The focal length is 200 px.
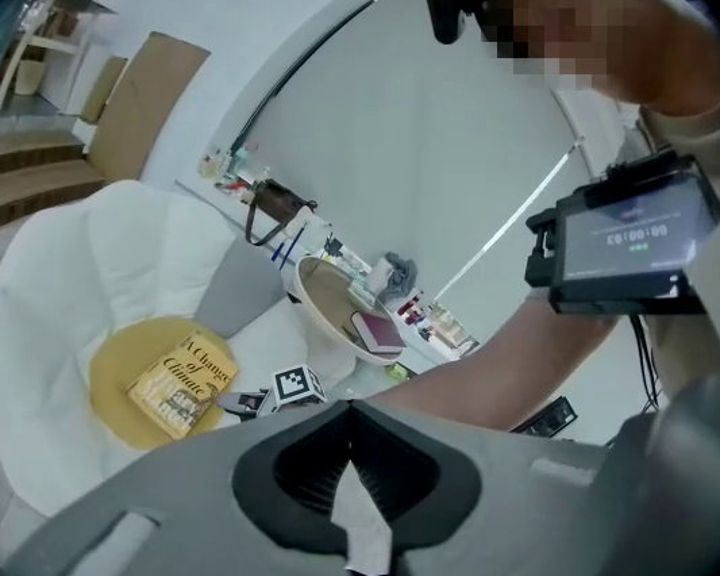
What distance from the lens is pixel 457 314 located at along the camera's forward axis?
164.9cm

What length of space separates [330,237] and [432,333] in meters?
1.173

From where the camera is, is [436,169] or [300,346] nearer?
[300,346]

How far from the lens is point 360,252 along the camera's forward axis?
138.2 centimetres

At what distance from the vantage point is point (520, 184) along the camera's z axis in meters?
1.208

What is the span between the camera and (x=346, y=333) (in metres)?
0.656

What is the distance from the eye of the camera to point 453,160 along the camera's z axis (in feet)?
3.786

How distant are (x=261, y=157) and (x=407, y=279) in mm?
1200

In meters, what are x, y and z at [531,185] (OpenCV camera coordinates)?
(1.294, -0.791, 1.208)

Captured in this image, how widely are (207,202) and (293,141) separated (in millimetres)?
620

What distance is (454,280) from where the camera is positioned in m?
1.510

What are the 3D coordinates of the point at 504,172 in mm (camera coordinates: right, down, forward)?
(1016, -828, 1177)

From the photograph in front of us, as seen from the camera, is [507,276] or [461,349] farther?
[461,349]

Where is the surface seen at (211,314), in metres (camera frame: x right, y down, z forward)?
(-0.474, 0.079, 0.560)

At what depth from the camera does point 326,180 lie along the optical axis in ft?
3.876

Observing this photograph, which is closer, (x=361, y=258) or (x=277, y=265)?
(x=277, y=265)

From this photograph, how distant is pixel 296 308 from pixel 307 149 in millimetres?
1000

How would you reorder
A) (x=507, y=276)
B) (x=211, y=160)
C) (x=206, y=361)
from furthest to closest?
(x=507, y=276)
(x=211, y=160)
(x=206, y=361)

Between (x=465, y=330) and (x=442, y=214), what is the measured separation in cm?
106.7

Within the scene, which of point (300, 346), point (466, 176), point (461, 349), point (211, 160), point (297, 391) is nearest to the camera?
point (297, 391)

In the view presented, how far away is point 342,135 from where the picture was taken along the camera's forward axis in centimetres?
107.9

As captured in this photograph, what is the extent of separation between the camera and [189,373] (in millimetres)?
377

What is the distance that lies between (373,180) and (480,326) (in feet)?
5.063
